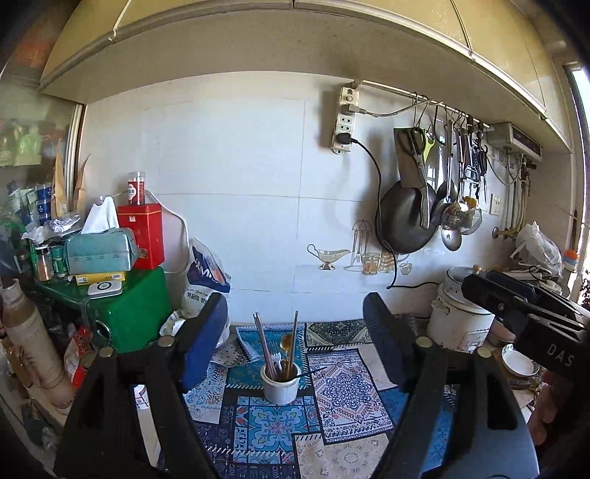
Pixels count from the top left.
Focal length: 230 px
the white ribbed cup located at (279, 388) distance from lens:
41.3 cm.
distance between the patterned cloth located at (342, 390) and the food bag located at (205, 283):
46.4 cm.
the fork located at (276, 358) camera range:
49.1 cm.
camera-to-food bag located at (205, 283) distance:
55.5 cm.
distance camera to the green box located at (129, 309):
41.4 cm.
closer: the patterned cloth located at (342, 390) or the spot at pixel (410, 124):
The patterned cloth located at (342, 390).
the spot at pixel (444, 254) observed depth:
70.3 cm.
